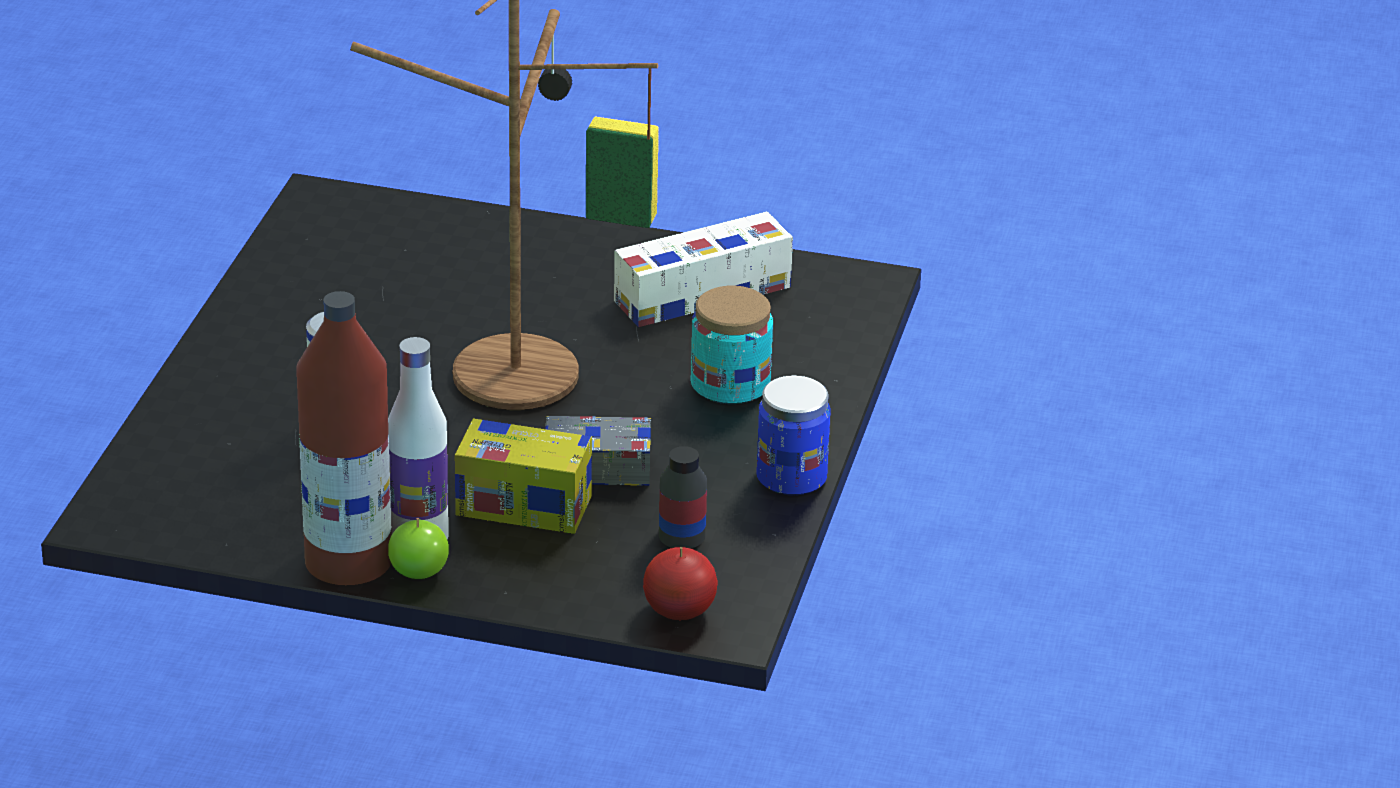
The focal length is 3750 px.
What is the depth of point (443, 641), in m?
5.000
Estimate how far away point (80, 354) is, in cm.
555.3
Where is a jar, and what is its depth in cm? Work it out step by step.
Position in the image: (793, 435)
Edges: (790, 494), (796, 376)
Apparent size = √((796 - 790)² + (494 - 376)²) = 118 px
Real size ≈ 12.3 cm
Depth = focal length · real size / apparent size = 3750 · 12.3 / 118 = 390.9 cm
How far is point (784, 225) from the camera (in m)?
5.904
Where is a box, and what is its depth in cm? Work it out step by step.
Position in the image: (612, 446)
Edges: (596, 484), (598, 417)
Apparent size = √((598 - 596)² + (484 - 417)²) = 67 px
Real size ≈ 7.2 cm
Depth = focal length · real size / apparent size = 3750 · 7.2 / 67 = 403.0 cm
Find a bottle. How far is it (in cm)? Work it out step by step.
Position in the image: (344, 449)
Edges: (299, 439), (388, 436)
Apparent size = √((388 - 299)² + (439 - 436)²) = 89 px
Real size ≈ 8.7 cm
Depth = focal length · real size / apparent size = 3750 · 8.7 / 89 = 366.6 cm
